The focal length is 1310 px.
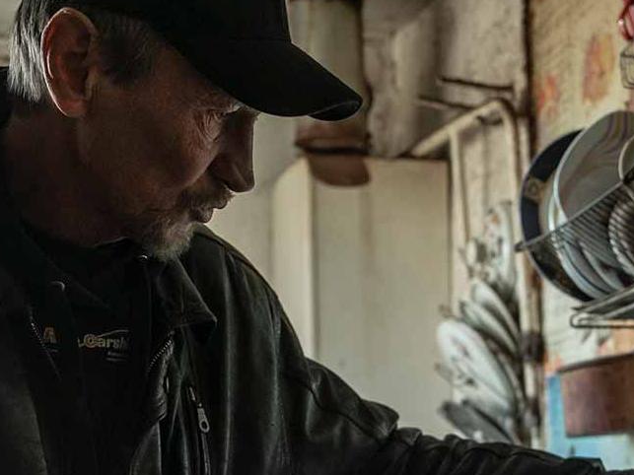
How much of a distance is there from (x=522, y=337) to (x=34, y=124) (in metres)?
1.74

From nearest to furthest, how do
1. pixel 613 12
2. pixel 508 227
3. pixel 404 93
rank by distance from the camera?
pixel 613 12
pixel 508 227
pixel 404 93

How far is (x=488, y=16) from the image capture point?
3108 millimetres

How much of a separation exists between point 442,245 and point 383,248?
155mm

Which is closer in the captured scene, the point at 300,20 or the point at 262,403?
the point at 262,403

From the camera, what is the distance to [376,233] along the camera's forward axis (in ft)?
10.7

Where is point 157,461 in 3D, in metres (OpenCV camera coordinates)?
(-0.15, 0.21, 1.21)

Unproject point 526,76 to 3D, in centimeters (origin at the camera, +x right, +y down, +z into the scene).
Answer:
(46, -36, 289)

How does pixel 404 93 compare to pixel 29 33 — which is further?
pixel 404 93

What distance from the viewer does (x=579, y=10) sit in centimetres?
262

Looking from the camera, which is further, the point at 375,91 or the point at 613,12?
the point at 375,91

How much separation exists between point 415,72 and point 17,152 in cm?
241

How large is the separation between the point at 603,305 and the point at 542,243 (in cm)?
20

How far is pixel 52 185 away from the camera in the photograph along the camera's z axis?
124 centimetres

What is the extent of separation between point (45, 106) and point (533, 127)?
1.78 metres

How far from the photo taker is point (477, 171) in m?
3.14

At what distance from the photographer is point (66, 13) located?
1.19m

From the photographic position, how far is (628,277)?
1.96 meters

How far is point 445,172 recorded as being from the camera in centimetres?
331

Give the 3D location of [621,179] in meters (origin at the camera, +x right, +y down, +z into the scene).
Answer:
(0.42, -0.08, 1.79)

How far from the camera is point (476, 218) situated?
10.3 feet

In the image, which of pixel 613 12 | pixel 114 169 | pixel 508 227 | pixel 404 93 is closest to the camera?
pixel 114 169

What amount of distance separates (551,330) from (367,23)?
1234mm
